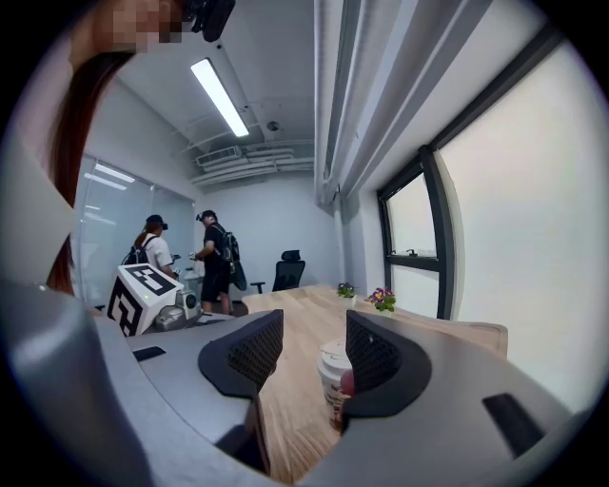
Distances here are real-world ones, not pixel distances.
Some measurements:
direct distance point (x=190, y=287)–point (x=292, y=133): 3.54 meters.
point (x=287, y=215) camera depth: 2.87 meters.
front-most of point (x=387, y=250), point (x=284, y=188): Point (x=387, y=250).
